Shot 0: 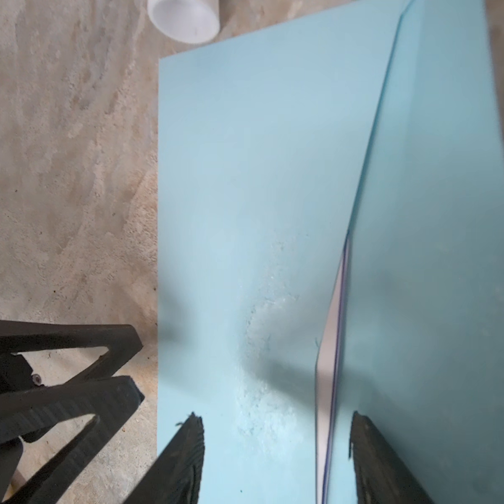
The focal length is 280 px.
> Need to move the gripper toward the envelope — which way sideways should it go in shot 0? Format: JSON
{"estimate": "right"}
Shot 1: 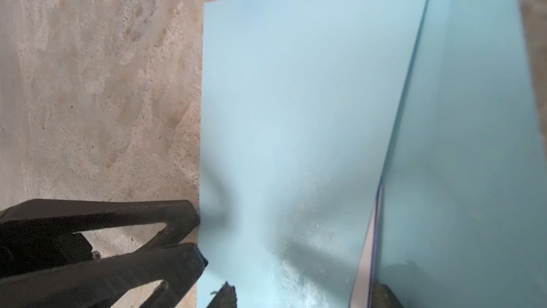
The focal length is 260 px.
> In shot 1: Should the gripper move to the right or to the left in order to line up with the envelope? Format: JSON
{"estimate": "right"}
